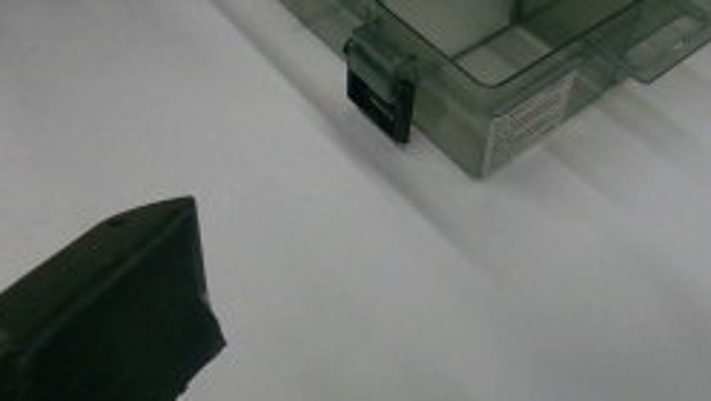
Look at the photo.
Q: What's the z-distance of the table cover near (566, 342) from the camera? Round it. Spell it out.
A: Sixteen centimetres.
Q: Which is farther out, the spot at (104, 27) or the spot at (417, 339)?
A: The spot at (104, 27).
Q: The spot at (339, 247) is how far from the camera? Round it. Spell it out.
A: Eighteen centimetres.
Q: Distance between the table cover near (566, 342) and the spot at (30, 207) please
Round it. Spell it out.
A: Sixteen centimetres.
